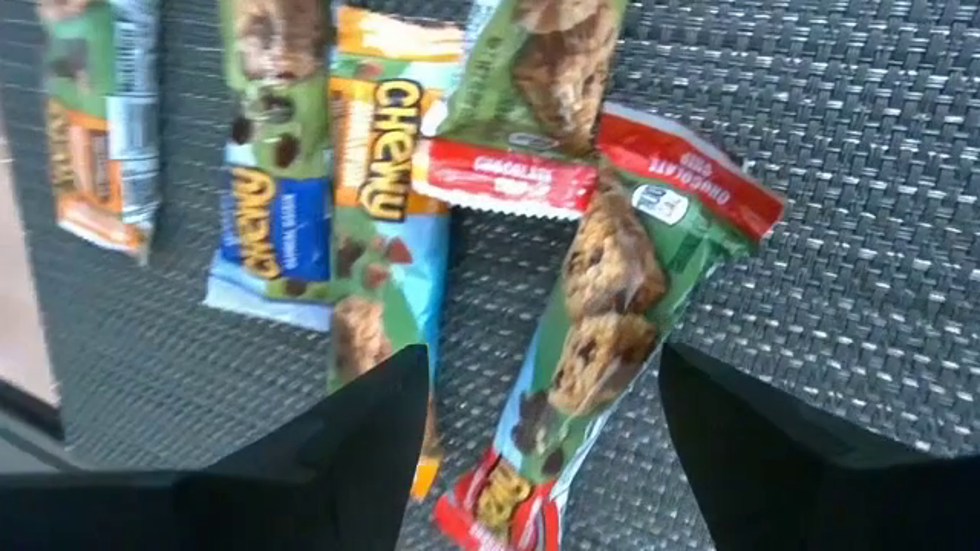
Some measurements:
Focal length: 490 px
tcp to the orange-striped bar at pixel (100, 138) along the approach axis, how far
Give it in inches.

2.2 inches

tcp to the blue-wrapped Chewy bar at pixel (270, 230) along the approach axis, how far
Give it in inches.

1.3 inches

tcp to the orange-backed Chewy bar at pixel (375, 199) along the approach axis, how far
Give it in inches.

0.8 inches

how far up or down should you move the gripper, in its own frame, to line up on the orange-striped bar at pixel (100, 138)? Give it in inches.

1.7 inches up

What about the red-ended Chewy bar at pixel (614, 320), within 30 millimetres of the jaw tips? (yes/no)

Yes

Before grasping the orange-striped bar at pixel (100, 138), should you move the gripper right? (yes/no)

No

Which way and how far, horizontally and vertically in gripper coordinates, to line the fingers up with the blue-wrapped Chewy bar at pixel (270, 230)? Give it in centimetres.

7.2 centimetres to the left, 2.1 centimetres up

